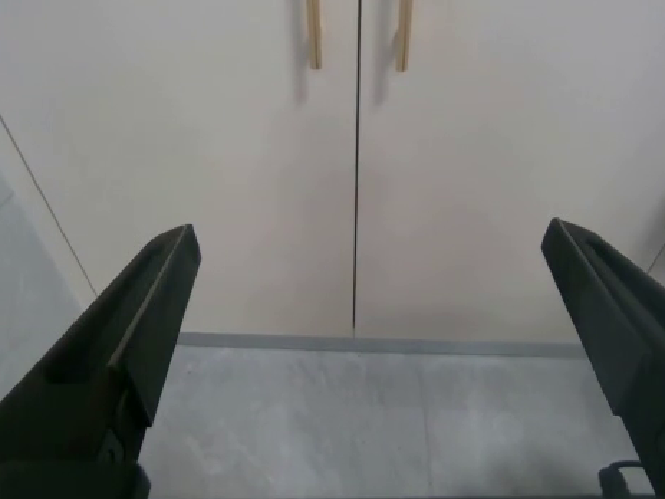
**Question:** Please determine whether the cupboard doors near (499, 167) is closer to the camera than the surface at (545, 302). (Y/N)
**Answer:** Y

